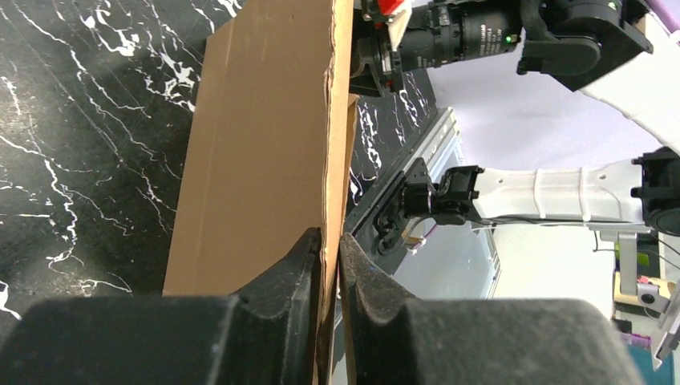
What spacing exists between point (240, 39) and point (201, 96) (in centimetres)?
8.6

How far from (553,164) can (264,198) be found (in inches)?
30.26

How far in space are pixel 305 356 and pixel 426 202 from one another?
1.769 feet

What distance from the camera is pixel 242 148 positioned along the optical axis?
233mm

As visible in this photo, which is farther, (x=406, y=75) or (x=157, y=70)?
(x=406, y=75)

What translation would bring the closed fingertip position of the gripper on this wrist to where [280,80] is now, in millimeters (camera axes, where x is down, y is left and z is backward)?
(-87, 30, -59)

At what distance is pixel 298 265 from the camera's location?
0.101 m

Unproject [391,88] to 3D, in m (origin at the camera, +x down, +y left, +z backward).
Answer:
(-0.115, -0.062, -0.373)

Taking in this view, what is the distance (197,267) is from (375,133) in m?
0.401

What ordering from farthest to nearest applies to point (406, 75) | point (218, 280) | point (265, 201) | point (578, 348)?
point (406, 75) → point (218, 280) → point (265, 201) → point (578, 348)

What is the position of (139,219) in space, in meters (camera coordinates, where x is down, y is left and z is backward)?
(0.021, 0.175, -0.310)

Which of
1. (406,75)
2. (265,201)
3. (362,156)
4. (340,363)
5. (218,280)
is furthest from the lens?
(406,75)

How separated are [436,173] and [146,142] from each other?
1.937ft

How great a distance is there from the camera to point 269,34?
238mm

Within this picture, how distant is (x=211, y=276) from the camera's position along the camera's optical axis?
239 millimetres

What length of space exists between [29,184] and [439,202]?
0.502 metres

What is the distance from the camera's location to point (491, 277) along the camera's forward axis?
1032 mm

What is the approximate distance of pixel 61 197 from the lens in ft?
0.878

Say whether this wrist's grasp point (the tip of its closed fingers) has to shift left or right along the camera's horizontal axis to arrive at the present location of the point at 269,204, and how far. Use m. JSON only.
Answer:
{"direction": "left", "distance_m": 0.033}

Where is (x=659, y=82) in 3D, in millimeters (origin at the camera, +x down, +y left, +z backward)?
(-93, -267, -281)

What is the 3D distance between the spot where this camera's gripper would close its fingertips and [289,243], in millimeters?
28

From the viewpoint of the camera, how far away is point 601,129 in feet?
2.171

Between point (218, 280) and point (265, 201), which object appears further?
point (218, 280)

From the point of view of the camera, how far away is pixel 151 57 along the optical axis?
12.53 inches

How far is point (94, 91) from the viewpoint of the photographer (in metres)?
0.284

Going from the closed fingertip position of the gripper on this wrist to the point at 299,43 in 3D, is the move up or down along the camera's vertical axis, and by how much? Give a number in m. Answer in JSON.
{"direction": "up", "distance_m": 0.106}

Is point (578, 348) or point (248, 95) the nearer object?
point (578, 348)
